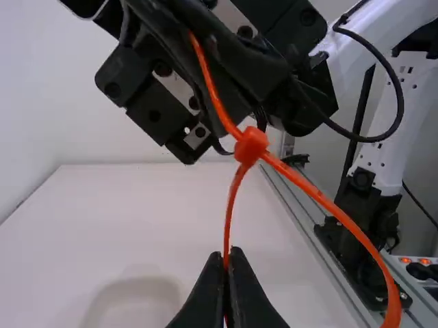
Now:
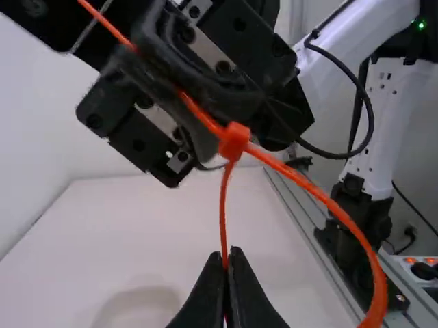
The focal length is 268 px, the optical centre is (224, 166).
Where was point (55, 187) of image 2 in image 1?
[42, 170]
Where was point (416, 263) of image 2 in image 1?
[411, 263]
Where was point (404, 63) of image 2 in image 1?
[427, 57]
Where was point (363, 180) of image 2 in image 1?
[374, 174]
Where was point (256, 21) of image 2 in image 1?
moved
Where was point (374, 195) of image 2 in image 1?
[383, 190]
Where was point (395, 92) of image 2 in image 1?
[415, 86]
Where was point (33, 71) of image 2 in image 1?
[25, 45]
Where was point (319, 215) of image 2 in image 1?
[319, 213]
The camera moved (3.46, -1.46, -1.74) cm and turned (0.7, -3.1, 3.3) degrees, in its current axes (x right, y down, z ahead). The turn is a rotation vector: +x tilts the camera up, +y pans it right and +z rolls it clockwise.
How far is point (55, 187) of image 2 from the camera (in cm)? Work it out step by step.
Match in image 1: (42, 170)
Lens distortion: small
Without the rotation = (42, 170) rotated by (-0.7, 3.1, -3.3) degrees = (63, 183)
Disparity in x = 63 − 55 = 8 px, too small to triangulate
Depth ≈ 85.1 cm
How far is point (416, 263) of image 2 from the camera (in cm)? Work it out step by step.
Match in image 1: (411, 263)
Lens distortion: small
Without the rotation = (411, 263) rotated by (-0.7, 3.1, -3.3) degrees = (440, 259)
Disparity in x = 440 − 416 = 24 px
Pixels from centre = 440 − 224 = 216 px
Depth = (focal length × move right − pixels from centre × move ahead) ÷ disparity = (268 × 3.46 − 216 × (-1.74)) ÷ 24 = (927.28 − (-375.84)) ÷ 24 = 1303.12 ÷ 24 = 54.3 cm
